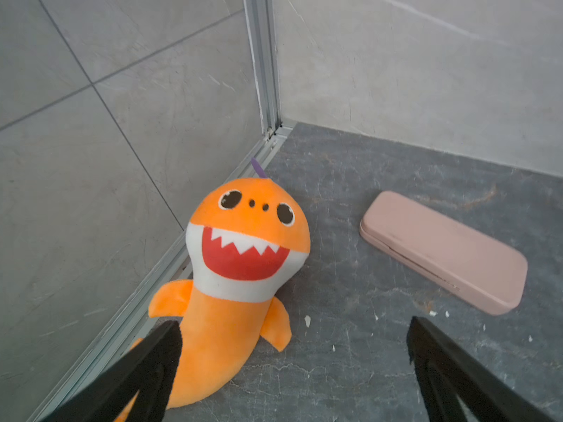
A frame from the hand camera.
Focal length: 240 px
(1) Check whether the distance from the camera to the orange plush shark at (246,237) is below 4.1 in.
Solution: No
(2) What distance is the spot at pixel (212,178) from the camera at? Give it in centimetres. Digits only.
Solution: 41.9
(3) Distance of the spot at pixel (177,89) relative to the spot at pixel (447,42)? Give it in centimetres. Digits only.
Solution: 37.2
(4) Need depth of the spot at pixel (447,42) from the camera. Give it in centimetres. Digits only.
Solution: 30.7
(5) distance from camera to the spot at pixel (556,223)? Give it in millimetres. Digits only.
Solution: 284
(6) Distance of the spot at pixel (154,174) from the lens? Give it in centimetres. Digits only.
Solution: 31.7
